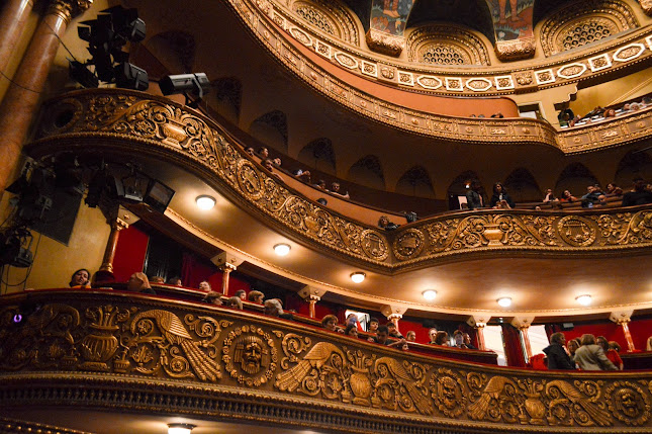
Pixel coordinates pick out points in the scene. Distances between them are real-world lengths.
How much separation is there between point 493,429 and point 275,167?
19.5 ft

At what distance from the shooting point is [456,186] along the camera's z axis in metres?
13.5

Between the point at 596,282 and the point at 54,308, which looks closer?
the point at 54,308

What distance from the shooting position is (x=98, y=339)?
432cm

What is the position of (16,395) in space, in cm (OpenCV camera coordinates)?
(-258, 148, 411)

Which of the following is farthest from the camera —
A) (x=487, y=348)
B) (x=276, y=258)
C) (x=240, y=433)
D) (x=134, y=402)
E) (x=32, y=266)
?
(x=487, y=348)

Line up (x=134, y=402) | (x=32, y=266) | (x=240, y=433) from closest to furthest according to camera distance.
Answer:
(x=134, y=402) → (x=240, y=433) → (x=32, y=266)

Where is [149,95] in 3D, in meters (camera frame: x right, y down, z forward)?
(-2.38, -1.63, 6.63)

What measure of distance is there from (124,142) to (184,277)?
9.51 feet

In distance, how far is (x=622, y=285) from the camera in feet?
33.6

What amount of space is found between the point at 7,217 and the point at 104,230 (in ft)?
5.62

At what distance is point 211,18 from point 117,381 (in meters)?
6.72

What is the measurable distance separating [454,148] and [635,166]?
506cm

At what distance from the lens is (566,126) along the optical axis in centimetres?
1395

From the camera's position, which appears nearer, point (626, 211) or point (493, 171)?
point (626, 211)

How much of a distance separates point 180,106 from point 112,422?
4194 mm

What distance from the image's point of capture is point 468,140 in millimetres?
12336

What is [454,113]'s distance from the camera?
13984mm

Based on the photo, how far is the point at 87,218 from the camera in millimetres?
6848

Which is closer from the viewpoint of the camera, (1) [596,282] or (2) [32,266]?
(2) [32,266]

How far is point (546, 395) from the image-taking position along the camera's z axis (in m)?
6.65

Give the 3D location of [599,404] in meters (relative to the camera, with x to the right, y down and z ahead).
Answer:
(3.67, 2.50, 6.60)

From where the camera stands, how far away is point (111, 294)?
4555 millimetres
